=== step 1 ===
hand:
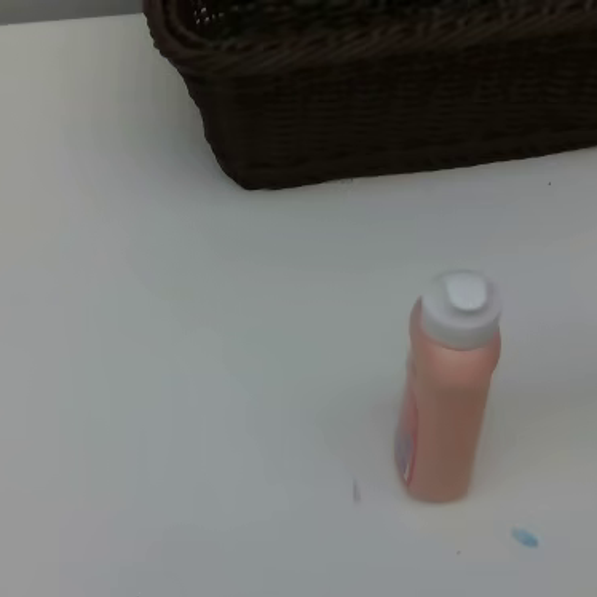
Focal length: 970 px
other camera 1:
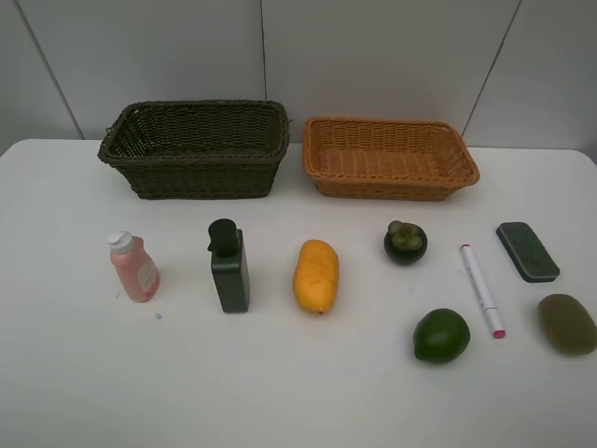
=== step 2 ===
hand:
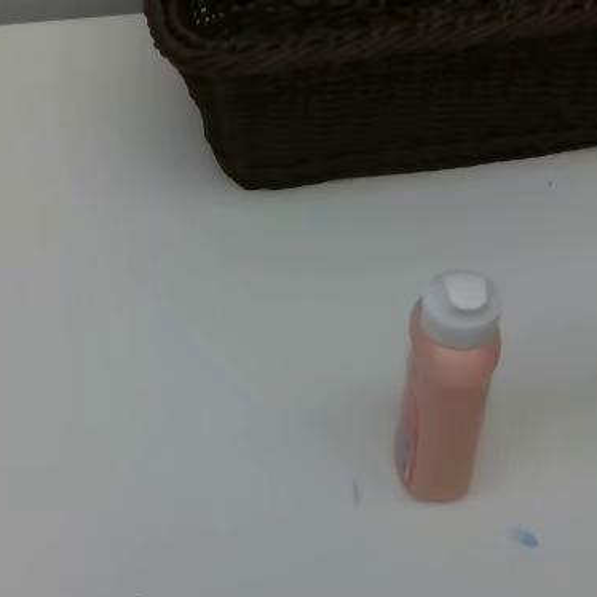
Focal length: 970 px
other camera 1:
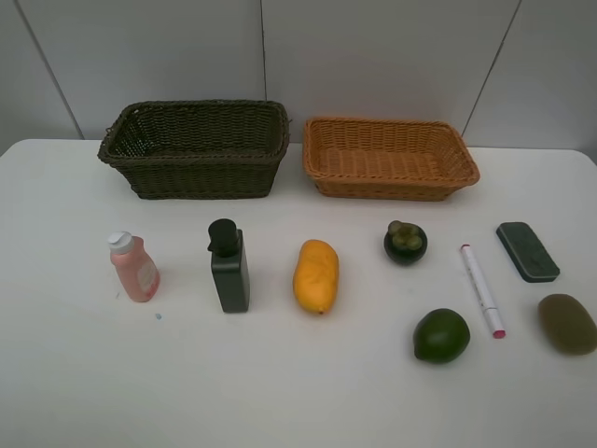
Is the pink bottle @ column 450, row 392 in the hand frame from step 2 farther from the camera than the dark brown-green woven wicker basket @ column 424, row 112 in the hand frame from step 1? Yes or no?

No.

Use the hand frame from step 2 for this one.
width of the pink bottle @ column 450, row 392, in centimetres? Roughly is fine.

Approx. 3 centimetres.

